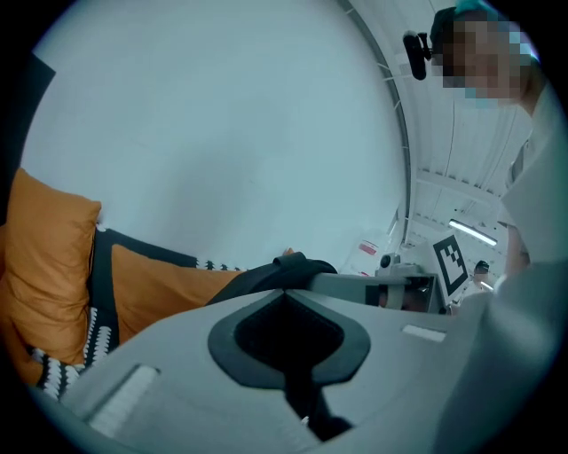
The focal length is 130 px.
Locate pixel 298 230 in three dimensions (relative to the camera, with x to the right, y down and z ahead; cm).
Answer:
(8.4, 3.5, 74.9)

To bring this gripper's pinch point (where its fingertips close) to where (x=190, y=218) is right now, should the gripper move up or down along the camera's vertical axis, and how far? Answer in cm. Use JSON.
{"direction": "up", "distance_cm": 7.6}

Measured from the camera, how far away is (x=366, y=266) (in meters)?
1.129

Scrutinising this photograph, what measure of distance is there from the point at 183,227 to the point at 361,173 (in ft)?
3.932

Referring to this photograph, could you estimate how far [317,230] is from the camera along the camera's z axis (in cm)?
85.0

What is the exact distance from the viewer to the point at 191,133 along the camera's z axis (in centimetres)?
33.0

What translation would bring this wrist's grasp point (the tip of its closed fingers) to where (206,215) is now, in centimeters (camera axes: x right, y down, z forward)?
(-29.3, -8.6, 34.3)

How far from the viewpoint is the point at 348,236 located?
114.3cm

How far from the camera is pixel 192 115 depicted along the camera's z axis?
307 millimetres

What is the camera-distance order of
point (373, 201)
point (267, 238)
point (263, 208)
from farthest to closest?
point (373, 201) → point (267, 238) → point (263, 208)

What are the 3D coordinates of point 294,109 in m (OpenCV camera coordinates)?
(0.047, -0.514, 0.484)

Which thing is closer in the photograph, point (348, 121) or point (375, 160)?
point (348, 121)

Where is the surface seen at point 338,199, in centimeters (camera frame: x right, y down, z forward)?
(37.5, -17.7, 86.9)

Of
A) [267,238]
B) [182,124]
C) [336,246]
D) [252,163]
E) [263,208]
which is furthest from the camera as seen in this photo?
[336,246]

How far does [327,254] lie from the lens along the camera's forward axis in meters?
1.031

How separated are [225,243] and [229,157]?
1.109ft

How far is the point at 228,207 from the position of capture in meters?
0.491

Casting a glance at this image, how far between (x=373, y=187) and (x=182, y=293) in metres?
1.541

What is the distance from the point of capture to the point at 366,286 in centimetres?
9.3

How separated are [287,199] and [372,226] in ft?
4.464

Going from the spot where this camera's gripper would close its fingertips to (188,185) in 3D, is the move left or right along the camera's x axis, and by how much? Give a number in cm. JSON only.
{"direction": "left", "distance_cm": 32.8}

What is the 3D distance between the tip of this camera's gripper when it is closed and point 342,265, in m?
1.386

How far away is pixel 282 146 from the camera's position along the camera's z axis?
20.66 inches

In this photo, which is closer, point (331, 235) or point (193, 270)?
point (193, 270)

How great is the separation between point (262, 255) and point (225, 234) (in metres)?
0.224

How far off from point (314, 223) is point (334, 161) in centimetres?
39.7
